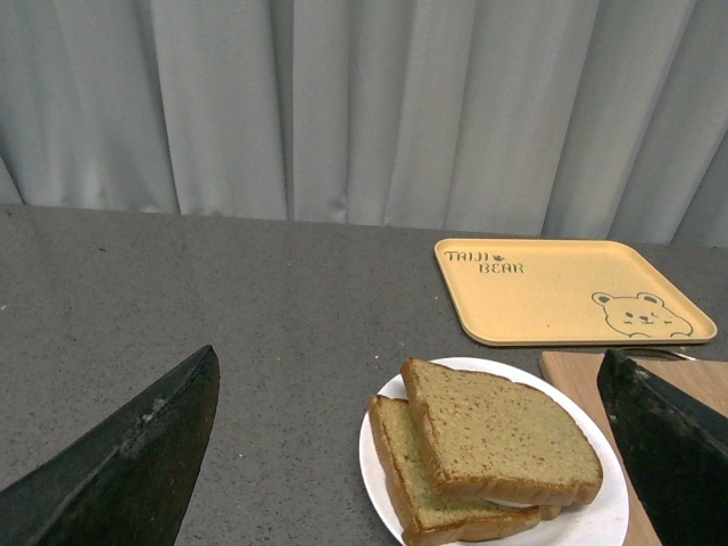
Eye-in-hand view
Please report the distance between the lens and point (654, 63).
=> about 58.4 cm
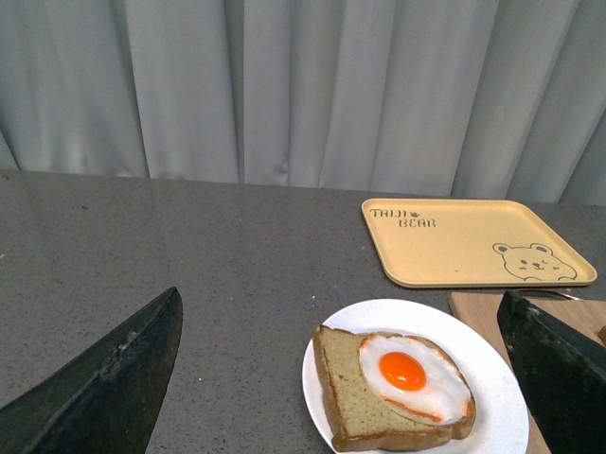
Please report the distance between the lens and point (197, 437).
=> about 32.1 cm
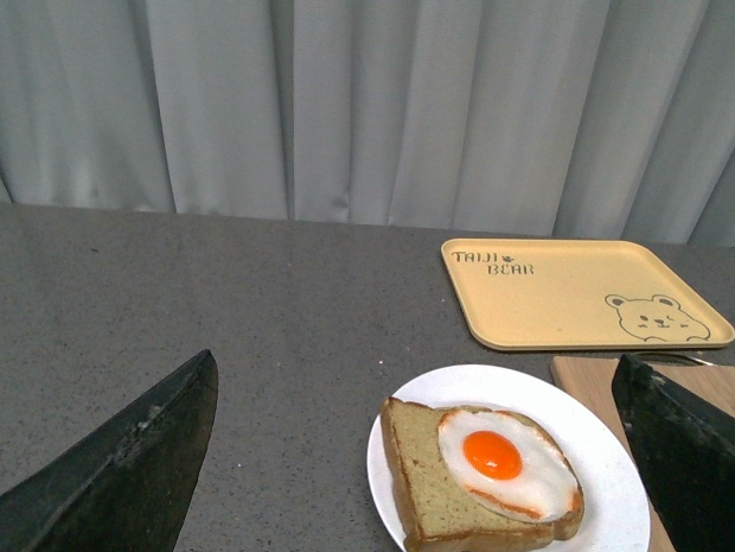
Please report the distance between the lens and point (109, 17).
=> about 58.2 cm
